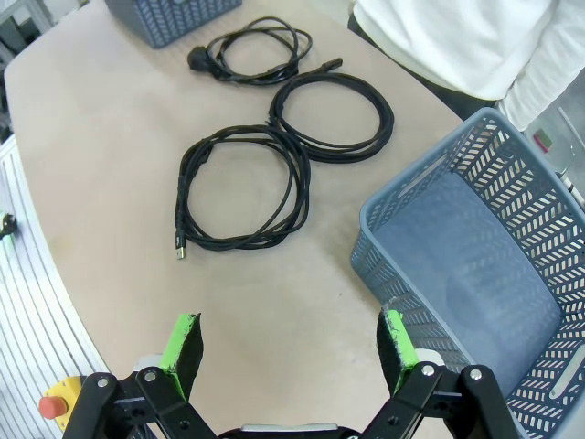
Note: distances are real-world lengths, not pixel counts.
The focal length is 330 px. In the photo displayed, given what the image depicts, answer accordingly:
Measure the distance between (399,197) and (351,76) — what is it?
9.32 inches

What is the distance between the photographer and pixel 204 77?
469 millimetres

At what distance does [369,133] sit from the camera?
0.436m

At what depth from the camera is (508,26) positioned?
32.1cm

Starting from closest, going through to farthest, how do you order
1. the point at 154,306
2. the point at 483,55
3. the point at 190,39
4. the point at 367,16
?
1. the point at 154,306
2. the point at 483,55
3. the point at 367,16
4. the point at 190,39

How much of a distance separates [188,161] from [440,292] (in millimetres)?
349

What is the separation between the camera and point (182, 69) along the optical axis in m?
0.476

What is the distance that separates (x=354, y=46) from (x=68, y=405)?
0.757 meters

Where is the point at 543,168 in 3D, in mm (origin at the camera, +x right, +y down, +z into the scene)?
(271, -64, 281)

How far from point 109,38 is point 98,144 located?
27.9 centimetres

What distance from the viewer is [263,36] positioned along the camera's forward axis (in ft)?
1.649

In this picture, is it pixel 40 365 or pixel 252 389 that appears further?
pixel 40 365

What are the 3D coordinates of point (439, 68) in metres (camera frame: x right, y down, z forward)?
(0.228, -0.249, 0.439)

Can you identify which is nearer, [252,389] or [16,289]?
[252,389]

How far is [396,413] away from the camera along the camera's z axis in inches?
2.91

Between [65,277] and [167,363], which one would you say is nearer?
[167,363]

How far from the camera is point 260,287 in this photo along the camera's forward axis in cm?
36.8

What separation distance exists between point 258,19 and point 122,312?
1.645 feet

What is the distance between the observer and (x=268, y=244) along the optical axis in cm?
37.6

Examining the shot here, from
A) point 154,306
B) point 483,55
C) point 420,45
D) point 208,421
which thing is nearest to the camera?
point 208,421

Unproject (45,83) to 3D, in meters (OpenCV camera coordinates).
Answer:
(-0.499, -0.290, 0.486)

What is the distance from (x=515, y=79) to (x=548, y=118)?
0.997m

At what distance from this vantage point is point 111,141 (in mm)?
433
